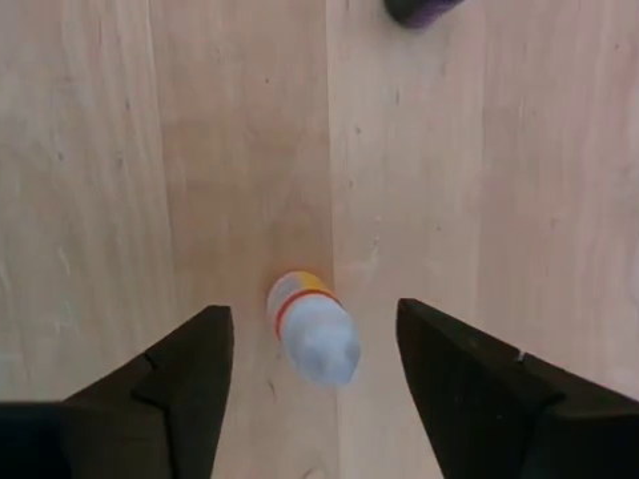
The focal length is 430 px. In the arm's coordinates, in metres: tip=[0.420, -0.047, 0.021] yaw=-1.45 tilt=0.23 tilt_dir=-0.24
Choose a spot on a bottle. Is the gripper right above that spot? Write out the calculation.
Bottle: at (313, 323)
Going straight down, the gripper lands at: (316, 314)
Gap right in the picture ≈ -0.001 m
Gap up in the picture ≈ -0.001 m
Picture right, in the arm's axes = (cos(yaw), sin(yaw)) = (cos(-1.45), sin(-1.45)) = (0.121, -0.993)
Picture up, in the arm's axes = (-sin(yaw), cos(yaw)) = (0.993, 0.121)
Move = gap right × picture right + gap up × picture up = -0.001 × (0.121, -0.993) + (-0.001) × (0.993, 0.121) = (-0.001, 0.001) m
Target = tip + move = (0.420, -0.047) + (-0.001, 0.001) = (0.419, -0.046) m
Distance to move = √((-0.001)² + 0.001²) = 0.001 m
Lined up (within 0.02 m)? 0.001 < 0.02, so yes
